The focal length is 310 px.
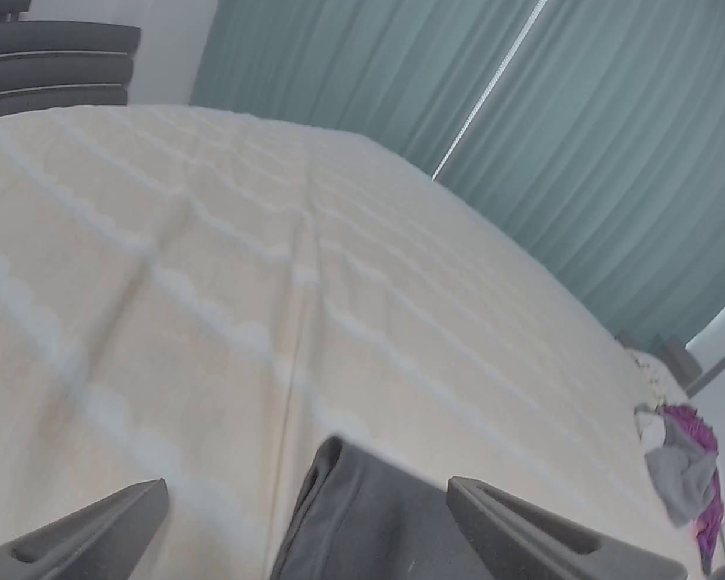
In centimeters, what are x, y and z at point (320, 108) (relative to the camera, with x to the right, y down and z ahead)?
(-18.8, -95.6, 149.6)

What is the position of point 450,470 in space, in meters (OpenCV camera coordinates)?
(0.057, 0.105, 0.162)

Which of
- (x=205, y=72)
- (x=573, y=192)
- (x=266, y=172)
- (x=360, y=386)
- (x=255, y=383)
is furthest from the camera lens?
(x=205, y=72)

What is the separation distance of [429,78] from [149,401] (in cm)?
164.4

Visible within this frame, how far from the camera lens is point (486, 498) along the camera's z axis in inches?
2.93

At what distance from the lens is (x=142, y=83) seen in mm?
1323

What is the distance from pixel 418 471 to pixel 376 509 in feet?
0.140

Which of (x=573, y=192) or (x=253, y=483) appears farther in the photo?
(x=573, y=192)

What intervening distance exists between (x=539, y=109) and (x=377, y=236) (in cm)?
138.2

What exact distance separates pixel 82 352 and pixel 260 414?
87 mm

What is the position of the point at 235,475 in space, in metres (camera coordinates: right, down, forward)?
(-0.049, 0.074, 0.100)

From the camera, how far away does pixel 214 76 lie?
1.565m

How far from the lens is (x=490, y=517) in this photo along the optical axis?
66mm

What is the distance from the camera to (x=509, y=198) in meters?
1.397

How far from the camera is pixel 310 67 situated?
4.664ft

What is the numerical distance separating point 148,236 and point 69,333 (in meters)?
0.093

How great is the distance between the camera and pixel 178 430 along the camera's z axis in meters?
0.101

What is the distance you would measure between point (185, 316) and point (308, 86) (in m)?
1.721

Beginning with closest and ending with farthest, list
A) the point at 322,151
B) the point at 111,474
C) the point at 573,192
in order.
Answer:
the point at 111,474 → the point at 322,151 → the point at 573,192

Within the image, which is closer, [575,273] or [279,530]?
[279,530]

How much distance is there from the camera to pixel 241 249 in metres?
0.212

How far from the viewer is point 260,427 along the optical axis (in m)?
0.122
